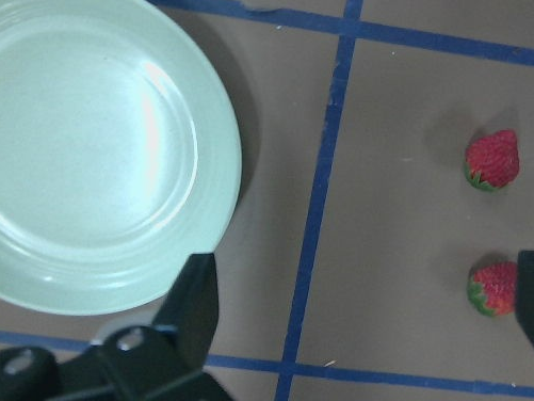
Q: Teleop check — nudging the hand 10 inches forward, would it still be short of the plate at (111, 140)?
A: No.
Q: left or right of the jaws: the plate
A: left
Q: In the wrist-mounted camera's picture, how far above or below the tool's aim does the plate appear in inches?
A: up 0.5
